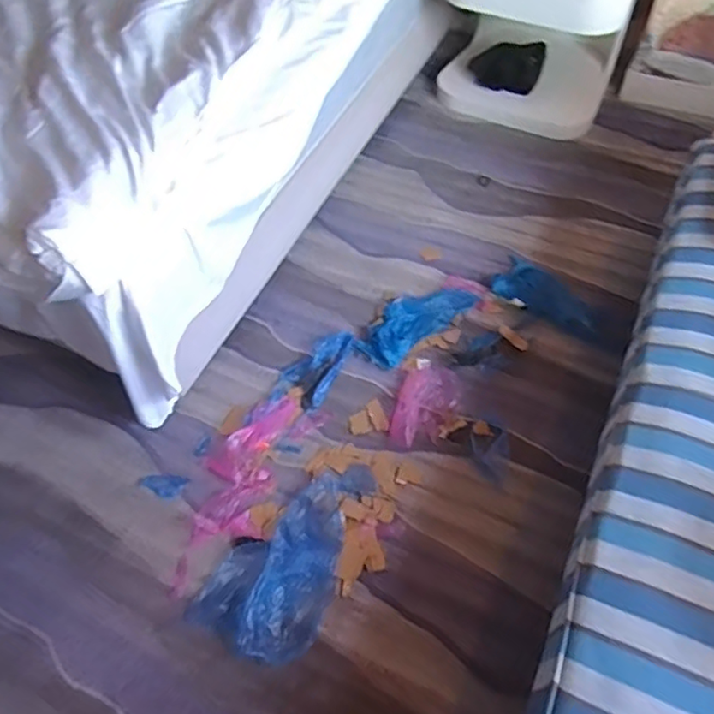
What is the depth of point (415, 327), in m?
1.63
